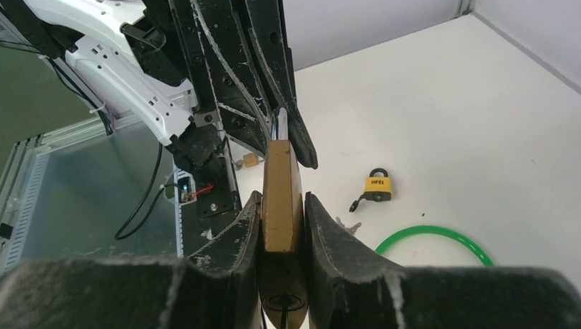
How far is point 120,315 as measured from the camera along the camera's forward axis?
3.1cm

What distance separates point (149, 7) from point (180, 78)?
0.069m

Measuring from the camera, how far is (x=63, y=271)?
0.033 metres

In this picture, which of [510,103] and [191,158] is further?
[510,103]

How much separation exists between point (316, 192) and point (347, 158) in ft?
0.318

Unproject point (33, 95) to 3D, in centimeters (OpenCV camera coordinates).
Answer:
(-82.2, -21.9, 97.0)

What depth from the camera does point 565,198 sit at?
1.616 ft

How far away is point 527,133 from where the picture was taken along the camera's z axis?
572mm

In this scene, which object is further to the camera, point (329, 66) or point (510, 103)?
point (329, 66)

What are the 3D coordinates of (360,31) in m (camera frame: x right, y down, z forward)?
(0.191, -0.363, 0.837)

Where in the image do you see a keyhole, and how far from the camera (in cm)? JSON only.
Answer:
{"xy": [284, 302], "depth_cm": 10.5}

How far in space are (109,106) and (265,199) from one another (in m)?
0.842

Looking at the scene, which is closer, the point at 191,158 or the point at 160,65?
the point at 160,65

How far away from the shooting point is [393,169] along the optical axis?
1.906ft

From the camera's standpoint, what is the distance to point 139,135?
768mm

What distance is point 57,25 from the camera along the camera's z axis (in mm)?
409

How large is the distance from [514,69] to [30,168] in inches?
46.49

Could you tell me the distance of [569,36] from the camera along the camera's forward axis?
61.3cm
